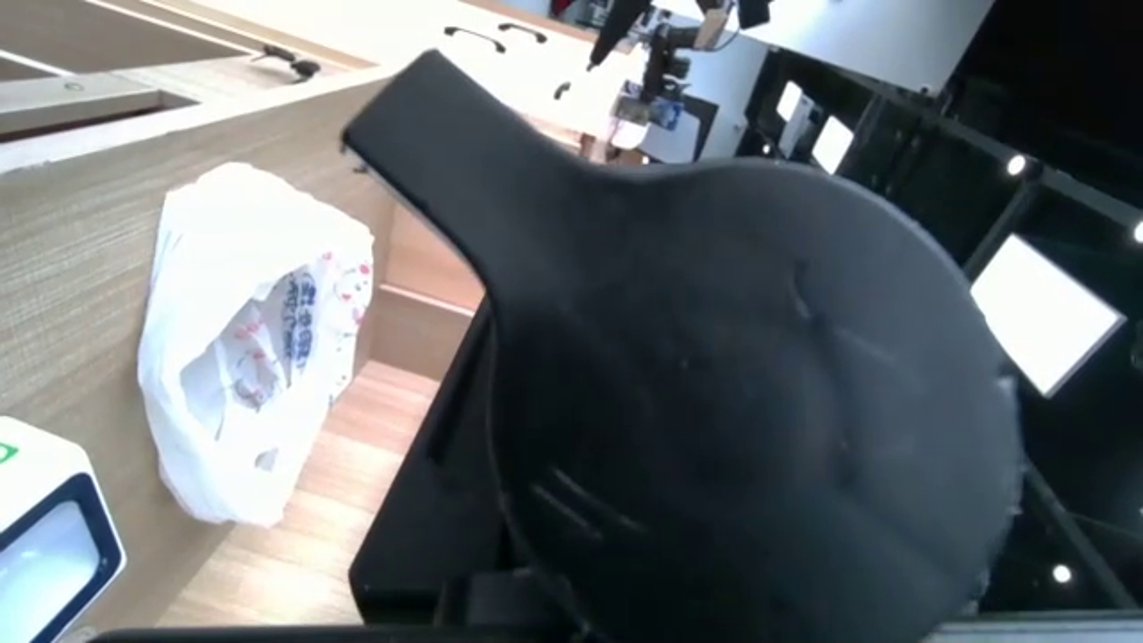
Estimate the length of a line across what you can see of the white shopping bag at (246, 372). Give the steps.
True size: about 27.5 cm
Opposite edges: (223, 520), (278, 179)
Size in the image = sqrt((278 - 223)^2 + (520 - 179)^2) = 345 px
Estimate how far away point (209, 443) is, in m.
0.42
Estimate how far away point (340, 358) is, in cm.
66.4
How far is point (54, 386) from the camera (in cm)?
37.0
